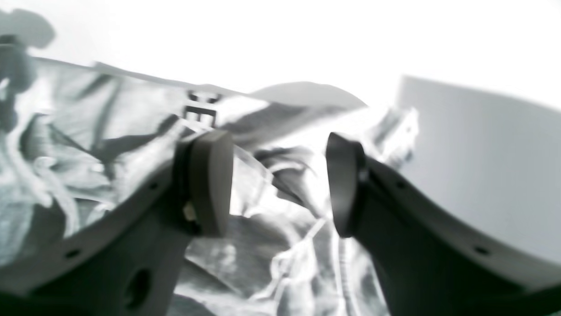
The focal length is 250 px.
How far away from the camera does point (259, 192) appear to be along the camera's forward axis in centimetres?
21.3

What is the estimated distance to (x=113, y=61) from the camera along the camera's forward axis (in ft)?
0.866

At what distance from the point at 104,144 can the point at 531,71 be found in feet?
1.454

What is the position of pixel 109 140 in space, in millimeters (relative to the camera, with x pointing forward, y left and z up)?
(244, 168, 17)

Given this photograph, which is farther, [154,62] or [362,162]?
[154,62]

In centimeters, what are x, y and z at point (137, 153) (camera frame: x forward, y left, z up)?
(23.4, 13.5, 0.4)

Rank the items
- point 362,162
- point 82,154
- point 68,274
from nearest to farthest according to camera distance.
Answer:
point 68,274 < point 362,162 < point 82,154

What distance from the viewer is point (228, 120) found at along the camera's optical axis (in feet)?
0.799

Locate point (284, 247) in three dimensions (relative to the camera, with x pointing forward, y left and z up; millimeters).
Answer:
(206, -4, -74)

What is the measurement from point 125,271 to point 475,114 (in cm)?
31.8

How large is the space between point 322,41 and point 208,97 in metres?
0.136

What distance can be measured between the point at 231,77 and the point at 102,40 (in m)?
0.146

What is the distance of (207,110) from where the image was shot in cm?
24.7

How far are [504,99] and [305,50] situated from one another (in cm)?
21.2

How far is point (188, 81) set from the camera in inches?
10.22

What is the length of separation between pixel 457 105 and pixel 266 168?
21.0 cm

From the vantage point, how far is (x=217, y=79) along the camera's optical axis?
25.9 centimetres

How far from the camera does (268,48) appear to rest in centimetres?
26.7

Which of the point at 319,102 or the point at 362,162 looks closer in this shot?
the point at 362,162

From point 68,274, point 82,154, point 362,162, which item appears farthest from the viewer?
point 82,154

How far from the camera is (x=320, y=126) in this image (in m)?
0.237

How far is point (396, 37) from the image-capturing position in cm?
27.5

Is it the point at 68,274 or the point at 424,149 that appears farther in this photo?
the point at 424,149
